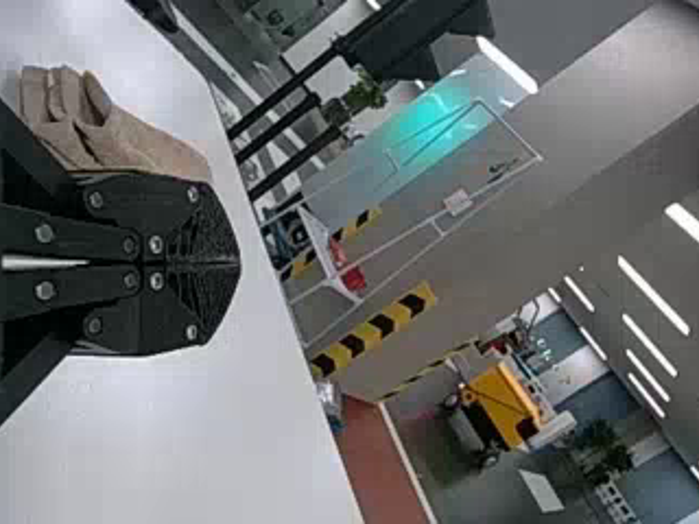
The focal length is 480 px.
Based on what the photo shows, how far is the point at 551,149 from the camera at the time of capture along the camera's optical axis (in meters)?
2.298

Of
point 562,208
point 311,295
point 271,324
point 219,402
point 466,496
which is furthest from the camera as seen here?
point 466,496

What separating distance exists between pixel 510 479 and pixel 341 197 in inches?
163.87

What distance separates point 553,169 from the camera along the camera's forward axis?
2.248 metres

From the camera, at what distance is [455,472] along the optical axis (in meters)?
3.832

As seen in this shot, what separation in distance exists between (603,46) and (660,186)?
81.5cm

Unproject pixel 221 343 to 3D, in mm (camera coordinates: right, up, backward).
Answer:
(-126, -82, -488)

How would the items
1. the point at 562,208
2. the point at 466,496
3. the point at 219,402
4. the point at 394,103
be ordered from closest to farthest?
the point at 219,402 → the point at 562,208 → the point at 466,496 → the point at 394,103

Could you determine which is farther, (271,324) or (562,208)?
(562,208)

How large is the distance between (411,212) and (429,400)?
8.235 ft

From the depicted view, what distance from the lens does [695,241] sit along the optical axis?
3.771m

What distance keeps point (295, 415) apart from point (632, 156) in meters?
2.207

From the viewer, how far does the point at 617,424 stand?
11899mm

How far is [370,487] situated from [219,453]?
234.4 cm

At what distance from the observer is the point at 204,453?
1.236 feet

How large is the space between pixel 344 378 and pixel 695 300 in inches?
162.72

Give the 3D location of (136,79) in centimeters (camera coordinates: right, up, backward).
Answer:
(-31.3, 27.0, -73.2)

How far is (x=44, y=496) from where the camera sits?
0.876 ft

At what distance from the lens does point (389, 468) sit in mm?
2814

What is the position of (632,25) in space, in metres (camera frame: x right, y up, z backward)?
(1.504, 1.266, -2.360)

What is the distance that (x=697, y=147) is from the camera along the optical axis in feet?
7.346

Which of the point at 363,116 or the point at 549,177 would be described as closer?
the point at 549,177

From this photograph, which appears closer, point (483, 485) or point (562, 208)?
point (562, 208)
